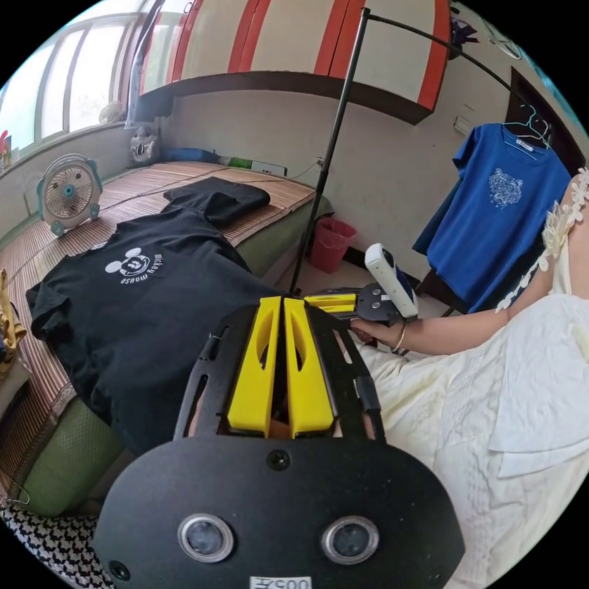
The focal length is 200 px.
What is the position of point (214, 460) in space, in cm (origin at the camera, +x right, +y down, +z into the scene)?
(-2.2, 4.6, 4.0)

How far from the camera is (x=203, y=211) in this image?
66.7 cm

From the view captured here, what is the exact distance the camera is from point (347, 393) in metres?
0.069

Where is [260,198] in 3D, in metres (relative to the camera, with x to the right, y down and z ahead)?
(-0.158, -0.467, 0.897)

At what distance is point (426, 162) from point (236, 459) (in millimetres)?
1935

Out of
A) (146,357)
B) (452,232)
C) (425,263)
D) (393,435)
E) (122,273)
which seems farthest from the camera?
(425,263)

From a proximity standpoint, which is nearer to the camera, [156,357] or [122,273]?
[156,357]

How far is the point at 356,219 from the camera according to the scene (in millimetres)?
1693

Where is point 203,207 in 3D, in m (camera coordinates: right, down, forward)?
(-0.347, -0.340, 0.678)

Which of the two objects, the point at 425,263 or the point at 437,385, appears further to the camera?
the point at 425,263

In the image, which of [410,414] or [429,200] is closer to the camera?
[410,414]

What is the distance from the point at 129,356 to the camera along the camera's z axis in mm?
261

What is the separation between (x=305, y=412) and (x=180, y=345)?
0.302 metres

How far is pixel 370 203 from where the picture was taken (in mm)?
1575

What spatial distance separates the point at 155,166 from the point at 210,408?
89.96 inches

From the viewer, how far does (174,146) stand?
167.4cm

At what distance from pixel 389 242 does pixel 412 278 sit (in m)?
0.474

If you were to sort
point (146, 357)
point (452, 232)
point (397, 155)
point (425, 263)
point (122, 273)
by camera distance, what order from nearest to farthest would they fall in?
1. point (146, 357)
2. point (122, 273)
3. point (452, 232)
4. point (397, 155)
5. point (425, 263)

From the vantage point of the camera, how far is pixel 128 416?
0.664 feet

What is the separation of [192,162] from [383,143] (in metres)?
1.701

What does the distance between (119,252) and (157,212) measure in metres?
0.321

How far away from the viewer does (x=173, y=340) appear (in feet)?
0.963

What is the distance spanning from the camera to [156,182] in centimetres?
105.6
